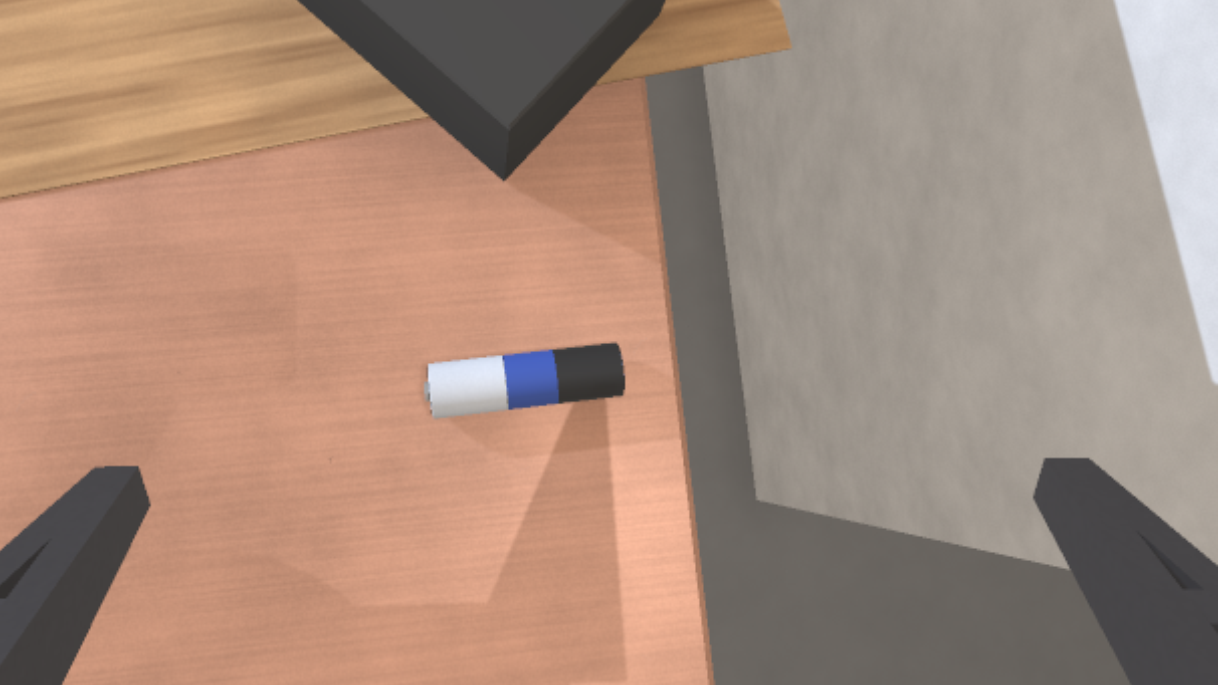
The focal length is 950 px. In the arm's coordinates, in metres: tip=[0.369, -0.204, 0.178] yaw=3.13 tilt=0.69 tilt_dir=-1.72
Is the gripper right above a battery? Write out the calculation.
Battery: pixel (525, 380)
Going straight down, the gripper lands at: (518, 454)
Error right in the picture ≈ 0.002 m
Error up in the picture ≈ 0.018 m
Picture right, in the arm's axes = (cos(yaw), sin(yaw)) = (cos(3.13), sin(3.13)) = (-1.000, 0.012)
Picture up, in the arm's axes = (-sin(yaw), cos(yaw)) = (-0.012, -1.000)
Move = error right × picture right + error up × picture up = 0.002 × (-1.000, 0.012) + 0.018 × (-0.012, -1.000) = (-0.002, -0.018) m
Target = tip + move = (0.369, -0.204) + (-0.002, -0.018) = (0.367, -0.222) m
Length of the move = √((-0.002)² + (-0.018)²) = 0.018 m
Lined up (within 0.02 m)? 0.018 < 0.02, so yes
